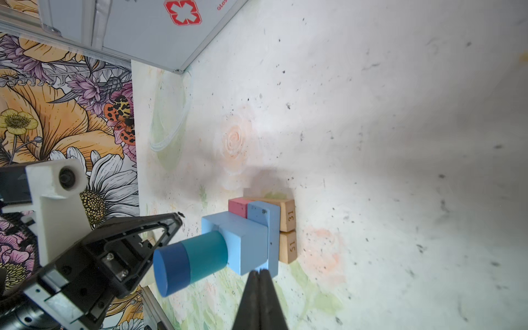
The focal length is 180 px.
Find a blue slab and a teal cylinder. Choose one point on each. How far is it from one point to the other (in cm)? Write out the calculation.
Blue slab: pixel (244, 234), depth: about 13.9 cm
Teal cylinder: pixel (206, 248), depth: about 13.9 cm
Difference in the image plane: about 3.0 cm
Depth difference = 13.9 - 13.9 = 0.0 cm
Distance = sqrt(difference in the image plane^2 + depth difference^2) = sqrt(3.0^2 + 0.0^2) = 3.0 cm
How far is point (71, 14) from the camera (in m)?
0.197
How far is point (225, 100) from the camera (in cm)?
24.0
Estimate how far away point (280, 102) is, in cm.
17.6
